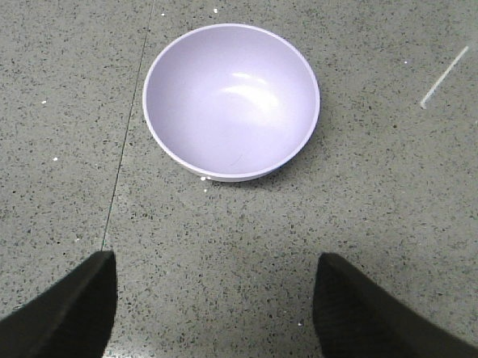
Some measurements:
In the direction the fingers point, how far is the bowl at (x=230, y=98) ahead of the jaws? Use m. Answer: 0.256
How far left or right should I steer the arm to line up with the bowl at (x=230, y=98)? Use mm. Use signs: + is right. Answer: +13
